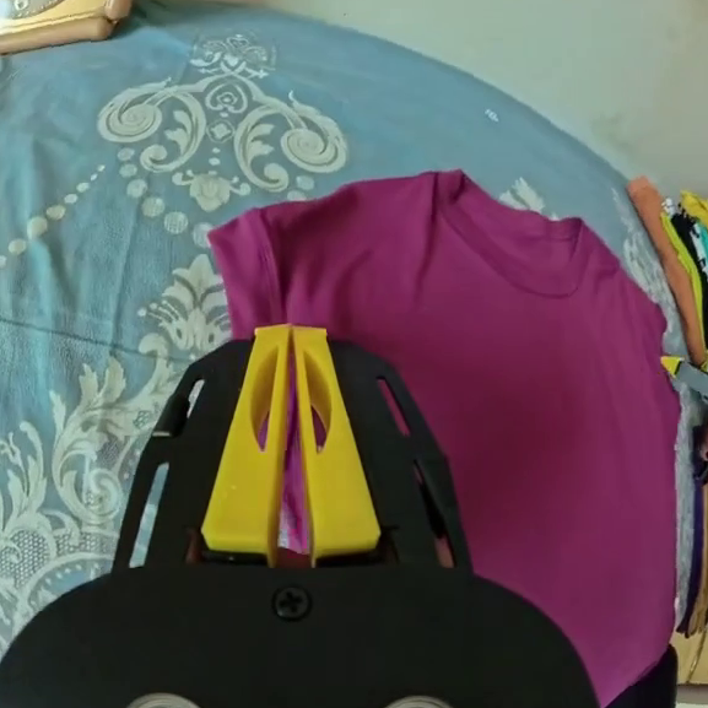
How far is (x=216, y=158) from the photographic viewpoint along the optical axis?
29.5cm

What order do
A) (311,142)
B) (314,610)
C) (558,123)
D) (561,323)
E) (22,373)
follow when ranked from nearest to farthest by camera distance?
(314,610) → (22,373) → (311,142) → (561,323) → (558,123)

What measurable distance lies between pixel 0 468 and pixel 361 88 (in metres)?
0.602

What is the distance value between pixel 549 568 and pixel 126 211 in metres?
0.550

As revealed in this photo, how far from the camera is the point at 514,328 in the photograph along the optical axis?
37.3 cm

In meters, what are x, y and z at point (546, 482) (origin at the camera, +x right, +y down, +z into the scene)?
(0.211, 0.136, 0.333)

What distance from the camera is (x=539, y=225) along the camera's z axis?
16.62 inches

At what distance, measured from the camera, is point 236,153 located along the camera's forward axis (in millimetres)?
306

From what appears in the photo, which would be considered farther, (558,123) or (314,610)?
(558,123)

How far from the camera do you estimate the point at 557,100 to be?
633mm

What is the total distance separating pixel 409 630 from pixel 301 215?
0.288 m

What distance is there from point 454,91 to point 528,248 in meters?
0.352

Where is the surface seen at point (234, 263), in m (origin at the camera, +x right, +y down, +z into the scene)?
(-0.089, -0.069, 0.245)

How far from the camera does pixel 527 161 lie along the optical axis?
525mm

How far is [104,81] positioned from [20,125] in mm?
123

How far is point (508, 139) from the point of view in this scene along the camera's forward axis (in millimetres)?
526

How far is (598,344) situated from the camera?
0.439m

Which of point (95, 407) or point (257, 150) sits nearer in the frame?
point (95, 407)

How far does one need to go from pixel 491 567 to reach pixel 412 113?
570mm

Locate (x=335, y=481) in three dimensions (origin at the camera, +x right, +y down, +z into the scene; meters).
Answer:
(-0.003, 0.028, 0.074)

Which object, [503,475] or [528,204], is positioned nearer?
[503,475]

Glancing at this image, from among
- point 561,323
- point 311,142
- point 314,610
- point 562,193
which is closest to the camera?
point 314,610

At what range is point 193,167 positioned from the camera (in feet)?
0.926
